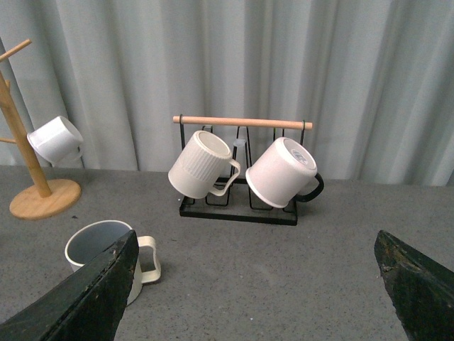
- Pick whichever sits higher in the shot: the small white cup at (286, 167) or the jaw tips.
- The small white cup at (286, 167)
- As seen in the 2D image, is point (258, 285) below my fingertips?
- Yes
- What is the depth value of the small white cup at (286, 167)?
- 17.3 in
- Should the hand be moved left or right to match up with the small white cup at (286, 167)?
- Right
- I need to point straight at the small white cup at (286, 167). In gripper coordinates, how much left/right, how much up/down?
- 3.2 in to the right; 5.6 in down
